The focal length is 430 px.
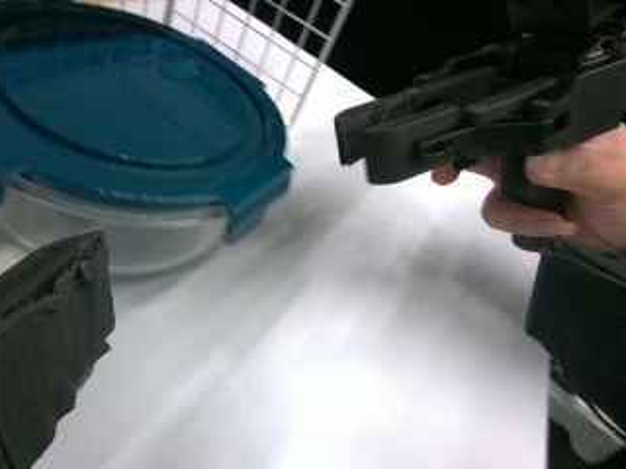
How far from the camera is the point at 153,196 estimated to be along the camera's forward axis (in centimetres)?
15.2

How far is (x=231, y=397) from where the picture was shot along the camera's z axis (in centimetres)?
19.4

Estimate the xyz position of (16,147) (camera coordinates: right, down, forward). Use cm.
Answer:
(-10.2, -3.0, 13.8)

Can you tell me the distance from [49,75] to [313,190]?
204 mm

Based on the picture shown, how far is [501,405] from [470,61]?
0.668 feet

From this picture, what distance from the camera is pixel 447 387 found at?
25.8 centimetres

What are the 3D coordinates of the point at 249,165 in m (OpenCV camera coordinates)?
(-0.029, -0.031, 0.189)

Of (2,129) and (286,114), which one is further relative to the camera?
(286,114)

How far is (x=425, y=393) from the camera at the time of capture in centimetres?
24.7

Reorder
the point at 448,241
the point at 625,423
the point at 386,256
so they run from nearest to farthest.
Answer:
the point at 625,423 < the point at 386,256 < the point at 448,241

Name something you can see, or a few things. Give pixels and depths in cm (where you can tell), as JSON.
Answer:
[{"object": "container", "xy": [94, 147], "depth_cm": 15.3}, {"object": "basket wires", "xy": [296, 47]}]

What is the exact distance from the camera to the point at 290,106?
42.1 cm

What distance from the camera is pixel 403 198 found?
15.35 inches

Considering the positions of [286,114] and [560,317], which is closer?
[560,317]

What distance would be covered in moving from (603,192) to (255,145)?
0.191 meters

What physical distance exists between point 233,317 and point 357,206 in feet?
0.530

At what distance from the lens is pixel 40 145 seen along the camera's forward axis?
5.64 inches

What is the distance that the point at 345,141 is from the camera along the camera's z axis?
0.664ft
